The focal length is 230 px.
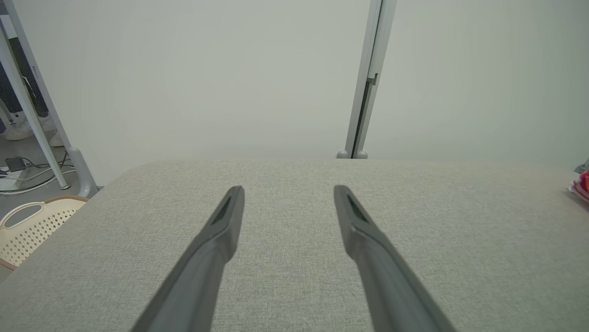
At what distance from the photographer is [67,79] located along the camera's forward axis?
0.652m

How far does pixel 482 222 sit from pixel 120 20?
3.067 feet

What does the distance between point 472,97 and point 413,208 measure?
2.172 feet

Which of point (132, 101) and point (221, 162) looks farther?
point (132, 101)

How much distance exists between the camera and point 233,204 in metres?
0.091

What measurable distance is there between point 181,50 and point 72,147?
1.770ft

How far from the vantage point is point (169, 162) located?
471mm

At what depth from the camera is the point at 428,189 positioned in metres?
0.384

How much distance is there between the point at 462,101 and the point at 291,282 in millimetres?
853

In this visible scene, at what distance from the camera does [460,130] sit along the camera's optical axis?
2.625 ft

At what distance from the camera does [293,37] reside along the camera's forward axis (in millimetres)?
637

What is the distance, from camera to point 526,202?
0.370 metres

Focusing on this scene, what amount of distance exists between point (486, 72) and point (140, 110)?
3.699ft

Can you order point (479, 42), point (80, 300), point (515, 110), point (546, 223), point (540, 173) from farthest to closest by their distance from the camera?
point (515, 110) > point (479, 42) > point (540, 173) > point (546, 223) > point (80, 300)

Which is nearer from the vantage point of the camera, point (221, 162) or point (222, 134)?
point (221, 162)

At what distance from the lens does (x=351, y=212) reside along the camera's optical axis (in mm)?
88

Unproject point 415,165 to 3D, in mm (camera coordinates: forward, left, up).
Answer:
(475, -255, 22)

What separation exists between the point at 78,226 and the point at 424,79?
0.905 meters

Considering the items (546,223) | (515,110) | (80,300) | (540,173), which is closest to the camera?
(80,300)

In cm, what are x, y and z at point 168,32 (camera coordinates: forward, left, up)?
(61.2, 35.4, 40.1)

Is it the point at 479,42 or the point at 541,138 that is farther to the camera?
the point at 541,138

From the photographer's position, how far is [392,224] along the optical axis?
0.991 feet

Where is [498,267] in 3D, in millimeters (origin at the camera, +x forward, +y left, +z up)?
(251, -236, -106)
